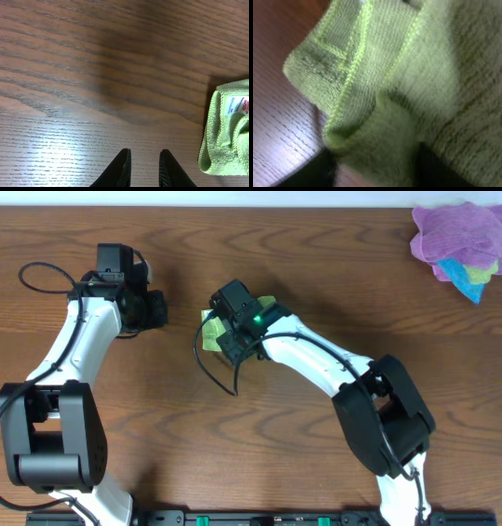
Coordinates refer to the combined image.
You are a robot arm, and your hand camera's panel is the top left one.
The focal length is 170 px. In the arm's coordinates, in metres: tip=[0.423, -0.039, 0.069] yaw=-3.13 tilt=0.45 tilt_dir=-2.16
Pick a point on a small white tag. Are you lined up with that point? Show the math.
Small white tag: pixel (241, 105)
Going straight down, the gripper lands at: (122, 123)
Gap right in the picture ≈ 0.111 m
Gap up in the picture ≈ 0.020 m
Picture right, in the arm's axes = (cos(yaw), sin(yaw)) = (cos(-3.13), sin(-3.13)) = (-1.000, -0.012)
Picture up, in the arm's axes = (-sin(yaw), cos(yaw)) = (0.012, -1.000)
Move = gap right × picture right + gap up × picture up = 0.111 × (-1.000, -0.012) + 0.020 × (0.012, -1.000) = (-0.111, -0.021) m
New position = tip + move = (0.423, -0.039) + (-0.111, -0.021) = (0.312, -0.060) m
Distance to move = √((-0.111)² + (-0.021)²) = 0.113 m
Lined up (within 0.02 m)? 0.113 ≥ 0.02, so no
